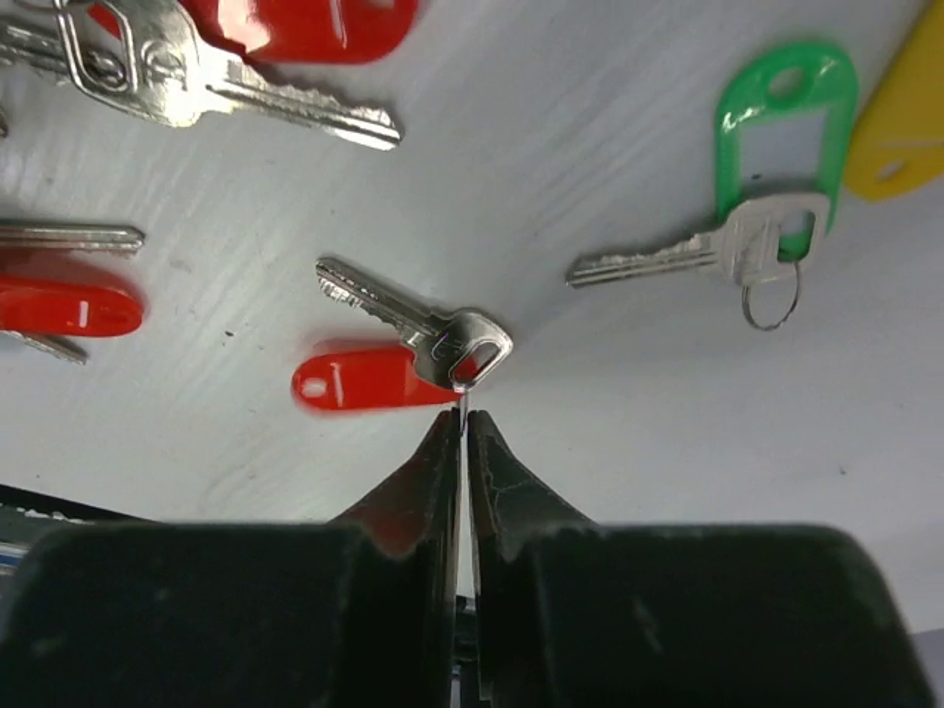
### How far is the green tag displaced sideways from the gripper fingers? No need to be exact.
right by 2 inches

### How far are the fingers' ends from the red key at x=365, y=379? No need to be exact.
about 1 inch

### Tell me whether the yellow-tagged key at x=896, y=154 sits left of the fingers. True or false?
false

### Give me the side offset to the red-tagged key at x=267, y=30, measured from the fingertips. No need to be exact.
left by 1 inch

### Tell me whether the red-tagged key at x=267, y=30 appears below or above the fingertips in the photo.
above

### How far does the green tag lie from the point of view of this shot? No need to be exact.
about 4 inches

